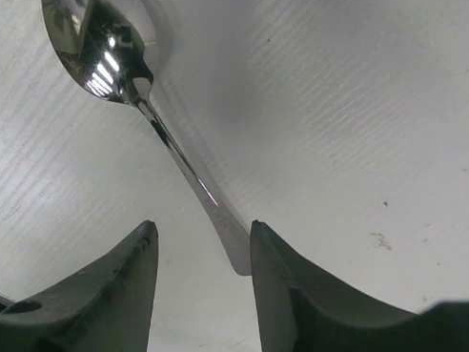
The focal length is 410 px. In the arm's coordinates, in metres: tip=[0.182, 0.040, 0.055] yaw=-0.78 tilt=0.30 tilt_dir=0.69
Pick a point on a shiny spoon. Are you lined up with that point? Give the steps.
Shiny spoon: at (101, 29)
Spot straight below the gripper: (201, 165)
Offset right in the image: about -0.035 m
Offset up in the image: about 0.062 m
Image right, in the arm's axes = (cos(yaw), sin(yaw)) = (cos(-0.78), sin(-0.78)) = (0.711, -0.703)
Image up, in the arm's axes = (-sin(yaw), cos(yaw)) = (0.703, 0.711)
Move = offset right * image right + offset up * image up = -0.035 * (0.711, -0.703) + 0.062 * (0.703, 0.711) = (0.019, 0.069) m
Goal = tip + move = (0.182, 0.040) + (0.019, 0.069) = (0.201, 0.109) m
Distance to move = sqrt(0.019^2 + 0.069^2) = 0.072 m
Lined up (within 0.02 m)? 0.072 >= 0.02, so no
